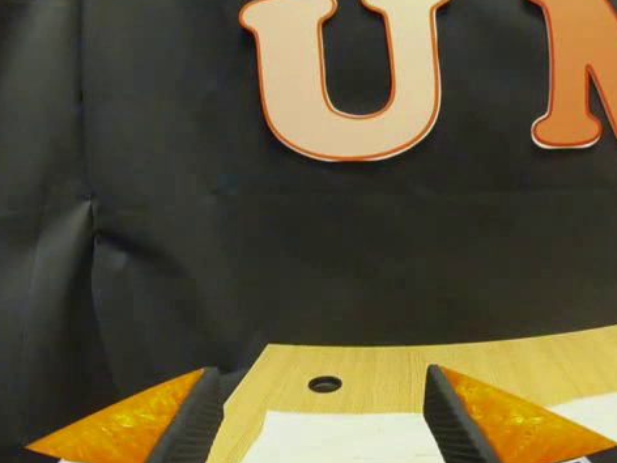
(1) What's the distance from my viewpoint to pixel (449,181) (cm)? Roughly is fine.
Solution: 64
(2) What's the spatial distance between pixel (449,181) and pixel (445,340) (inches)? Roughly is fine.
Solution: 13
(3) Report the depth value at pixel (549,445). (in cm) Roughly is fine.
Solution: 8
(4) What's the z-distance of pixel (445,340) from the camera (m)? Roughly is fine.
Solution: 0.71
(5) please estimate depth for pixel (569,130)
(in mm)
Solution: 552
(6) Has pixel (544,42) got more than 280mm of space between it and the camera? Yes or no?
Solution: yes
